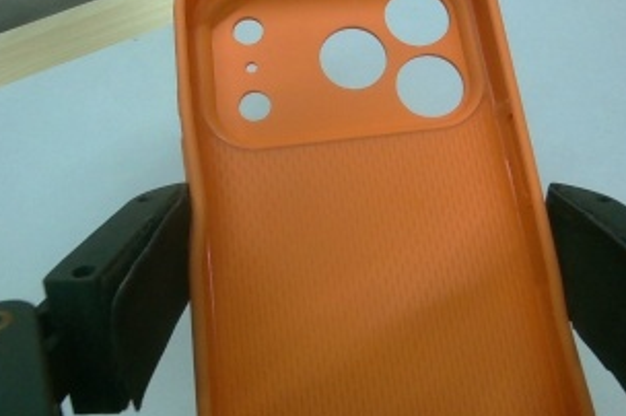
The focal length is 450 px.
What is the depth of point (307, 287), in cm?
8.9
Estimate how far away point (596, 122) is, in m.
0.229
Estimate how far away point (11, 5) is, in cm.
150.0
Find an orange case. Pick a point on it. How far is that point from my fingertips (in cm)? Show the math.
Where the fingertips would meet: at (362, 211), depth ≈ 11.4 cm
Orange case: at (379, 309), depth ≈ 8.8 cm
Forward = object depth − fingertip depth = 8.8 − 11.4 = -2.6 cm
Right of the fingertips ≈ 0.1 cm
Down from the fingertips ≈ 1.8 cm
Straight-line distance = √(forward² + right² + down²) = √((-2.6)² + 0.1² + 1.8²) = 3.2 cm
